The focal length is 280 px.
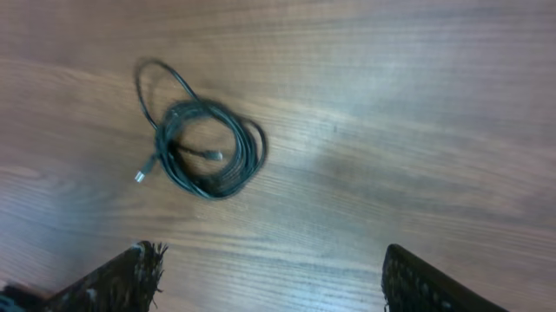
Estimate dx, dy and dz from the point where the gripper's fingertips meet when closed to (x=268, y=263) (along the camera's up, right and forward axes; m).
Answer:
(-0.098, -0.009, 0.249)

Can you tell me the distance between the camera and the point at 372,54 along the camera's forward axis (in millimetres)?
295

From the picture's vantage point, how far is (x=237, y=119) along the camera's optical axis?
33.8 cm

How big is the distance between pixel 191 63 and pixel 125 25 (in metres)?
0.111

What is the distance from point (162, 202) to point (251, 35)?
24.1 cm

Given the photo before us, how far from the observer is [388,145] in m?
0.298

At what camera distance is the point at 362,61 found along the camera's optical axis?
0.978ft

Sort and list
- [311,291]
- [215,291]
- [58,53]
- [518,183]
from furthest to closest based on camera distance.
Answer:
[58,53] > [215,291] > [311,291] > [518,183]

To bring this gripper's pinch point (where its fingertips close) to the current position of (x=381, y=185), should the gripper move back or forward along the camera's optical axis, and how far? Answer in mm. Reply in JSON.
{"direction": "forward", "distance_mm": 208}

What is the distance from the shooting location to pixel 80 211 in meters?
0.411

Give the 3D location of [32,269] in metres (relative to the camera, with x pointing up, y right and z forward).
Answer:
(-0.184, -0.387, 0.445)

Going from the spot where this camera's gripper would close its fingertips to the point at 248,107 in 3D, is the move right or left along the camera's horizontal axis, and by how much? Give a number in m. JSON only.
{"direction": "left", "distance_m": 0.031}

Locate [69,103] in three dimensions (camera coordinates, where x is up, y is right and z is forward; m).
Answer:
(0.073, -0.295, 0.400)

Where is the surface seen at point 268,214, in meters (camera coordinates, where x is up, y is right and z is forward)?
(-0.072, -0.009, 0.338)

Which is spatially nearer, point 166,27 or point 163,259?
point 166,27

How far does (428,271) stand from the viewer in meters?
0.072

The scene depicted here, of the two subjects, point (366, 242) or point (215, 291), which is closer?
point (366, 242)

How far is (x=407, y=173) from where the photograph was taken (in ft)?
0.970

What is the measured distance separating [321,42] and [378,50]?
0.061 m

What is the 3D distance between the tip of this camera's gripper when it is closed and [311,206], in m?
0.235

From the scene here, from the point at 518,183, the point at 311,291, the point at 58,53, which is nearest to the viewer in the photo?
the point at 518,183

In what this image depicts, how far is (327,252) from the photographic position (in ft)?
1.062

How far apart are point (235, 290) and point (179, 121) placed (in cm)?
22.7

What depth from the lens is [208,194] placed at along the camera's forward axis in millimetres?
350

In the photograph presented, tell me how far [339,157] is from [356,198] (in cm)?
4.9

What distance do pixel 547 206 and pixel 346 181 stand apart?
0.188 m

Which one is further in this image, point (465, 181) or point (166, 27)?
point (166, 27)
